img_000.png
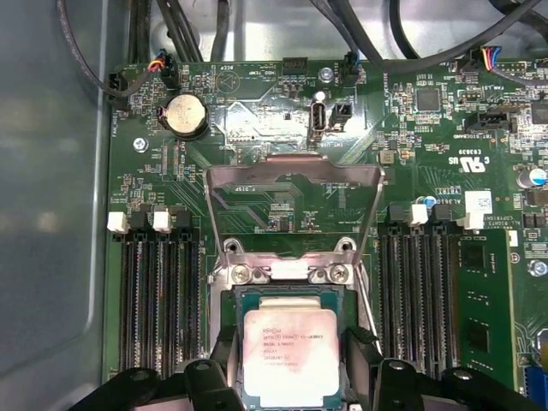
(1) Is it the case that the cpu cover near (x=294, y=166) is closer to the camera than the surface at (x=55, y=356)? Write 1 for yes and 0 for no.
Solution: 0
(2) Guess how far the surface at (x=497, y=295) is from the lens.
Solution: Approx. 135 mm.
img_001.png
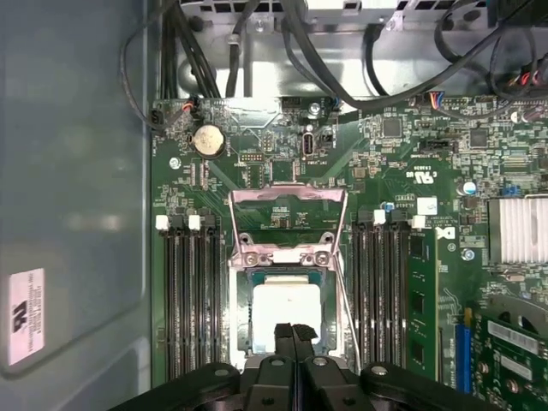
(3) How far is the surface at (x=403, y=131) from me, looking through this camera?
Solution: Approx. 228 mm.
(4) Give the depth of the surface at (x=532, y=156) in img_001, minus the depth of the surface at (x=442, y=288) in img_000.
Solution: 66 mm.
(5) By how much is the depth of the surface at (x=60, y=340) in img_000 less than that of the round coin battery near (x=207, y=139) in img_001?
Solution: 88 mm.
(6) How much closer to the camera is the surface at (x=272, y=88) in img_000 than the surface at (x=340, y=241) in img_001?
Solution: 51 mm.
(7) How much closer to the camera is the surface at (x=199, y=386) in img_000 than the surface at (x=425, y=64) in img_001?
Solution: 148 mm.
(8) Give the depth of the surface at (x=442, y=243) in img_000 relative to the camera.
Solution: Approx. 160 mm.
